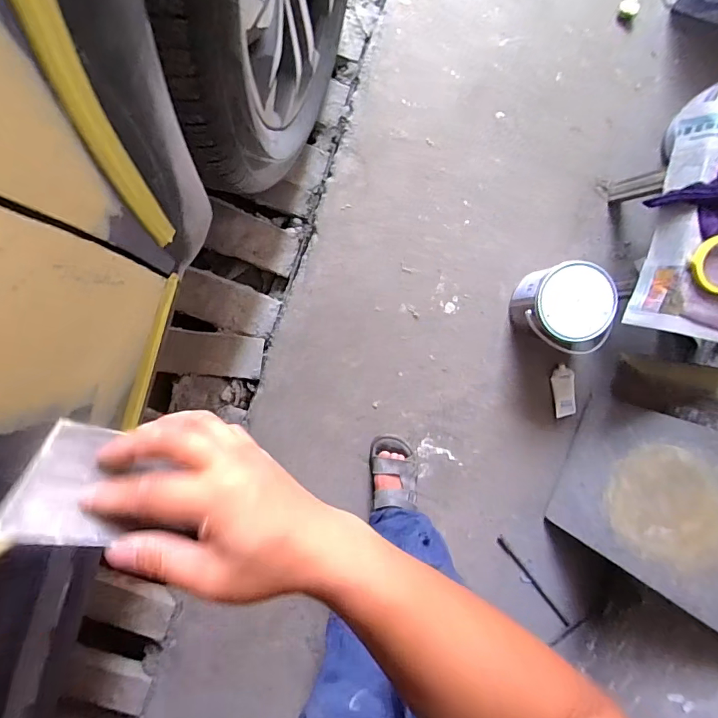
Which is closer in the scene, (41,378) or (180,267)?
(41,378)

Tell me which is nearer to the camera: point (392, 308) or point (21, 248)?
point (21, 248)

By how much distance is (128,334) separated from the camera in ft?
1.648

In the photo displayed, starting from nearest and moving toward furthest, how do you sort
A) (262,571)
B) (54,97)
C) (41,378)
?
(262,571)
(54,97)
(41,378)

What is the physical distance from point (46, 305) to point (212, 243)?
29.71 inches

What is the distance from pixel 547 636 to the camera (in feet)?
3.445

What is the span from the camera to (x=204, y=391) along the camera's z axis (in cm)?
106.9

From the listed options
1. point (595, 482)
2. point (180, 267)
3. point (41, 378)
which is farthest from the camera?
point (595, 482)

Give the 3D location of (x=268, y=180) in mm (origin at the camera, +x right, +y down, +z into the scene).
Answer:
(-164, -325, 794)

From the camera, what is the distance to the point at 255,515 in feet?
0.786

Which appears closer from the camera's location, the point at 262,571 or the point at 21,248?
the point at 262,571

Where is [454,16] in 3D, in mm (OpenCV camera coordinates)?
(212, -756, 965)

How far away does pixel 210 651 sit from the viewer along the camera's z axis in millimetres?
1128

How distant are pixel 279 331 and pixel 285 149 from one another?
0.395m

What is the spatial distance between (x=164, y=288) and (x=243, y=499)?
1.387 ft

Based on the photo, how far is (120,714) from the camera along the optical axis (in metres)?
1.095

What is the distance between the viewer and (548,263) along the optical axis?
0.992m

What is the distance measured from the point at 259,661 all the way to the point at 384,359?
0.847m

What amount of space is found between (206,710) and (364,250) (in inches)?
47.90

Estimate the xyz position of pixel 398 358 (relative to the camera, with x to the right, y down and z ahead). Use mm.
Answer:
(92, -1, 1016)

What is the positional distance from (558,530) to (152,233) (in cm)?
101.1

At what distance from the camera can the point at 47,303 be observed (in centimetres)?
35.3

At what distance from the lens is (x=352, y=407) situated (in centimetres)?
103.0
